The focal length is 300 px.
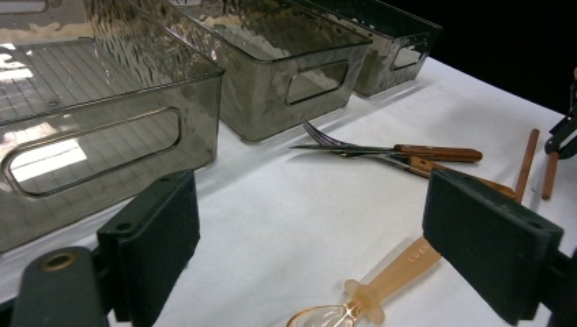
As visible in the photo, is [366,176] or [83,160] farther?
[366,176]

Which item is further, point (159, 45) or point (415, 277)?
point (159, 45)

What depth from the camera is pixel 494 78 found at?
587mm

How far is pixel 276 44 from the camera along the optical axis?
0.397 meters

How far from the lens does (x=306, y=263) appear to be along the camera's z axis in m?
0.182

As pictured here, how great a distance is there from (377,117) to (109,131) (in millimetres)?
273

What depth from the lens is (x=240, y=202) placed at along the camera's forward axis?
0.208 m

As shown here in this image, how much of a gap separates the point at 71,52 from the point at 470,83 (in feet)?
1.834

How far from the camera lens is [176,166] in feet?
0.666

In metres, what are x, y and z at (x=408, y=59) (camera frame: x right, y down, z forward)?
(0.160, -0.137, 0.386)

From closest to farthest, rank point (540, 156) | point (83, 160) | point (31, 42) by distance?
point (83, 160)
point (31, 42)
point (540, 156)

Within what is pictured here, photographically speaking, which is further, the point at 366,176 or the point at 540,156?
the point at 540,156

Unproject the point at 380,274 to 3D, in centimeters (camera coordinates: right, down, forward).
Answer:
(5.7, 6.8, 17.9)

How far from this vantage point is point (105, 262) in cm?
6.3

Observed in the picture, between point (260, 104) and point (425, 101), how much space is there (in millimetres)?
269

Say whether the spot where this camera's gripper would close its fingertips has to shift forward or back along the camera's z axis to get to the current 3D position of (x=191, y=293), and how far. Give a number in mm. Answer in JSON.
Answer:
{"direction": "forward", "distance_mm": 43}

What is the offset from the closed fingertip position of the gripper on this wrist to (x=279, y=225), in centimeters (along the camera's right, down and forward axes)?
(-1.6, 3.6, 8.7)

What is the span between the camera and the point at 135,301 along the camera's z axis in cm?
6.4

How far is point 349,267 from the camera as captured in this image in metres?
0.185

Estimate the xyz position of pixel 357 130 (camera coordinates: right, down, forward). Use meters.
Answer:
(0.074, -0.035, 0.310)

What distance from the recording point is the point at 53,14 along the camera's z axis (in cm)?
31.4

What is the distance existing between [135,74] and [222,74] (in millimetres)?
155

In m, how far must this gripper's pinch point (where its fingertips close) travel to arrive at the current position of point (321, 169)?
0.140

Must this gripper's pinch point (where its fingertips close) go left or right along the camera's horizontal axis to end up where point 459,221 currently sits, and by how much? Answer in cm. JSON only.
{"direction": "right", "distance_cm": 3.7}

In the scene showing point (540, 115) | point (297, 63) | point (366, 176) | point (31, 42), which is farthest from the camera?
point (540, 115)

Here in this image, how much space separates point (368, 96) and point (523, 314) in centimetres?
32.8

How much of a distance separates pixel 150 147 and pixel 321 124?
0.577ft
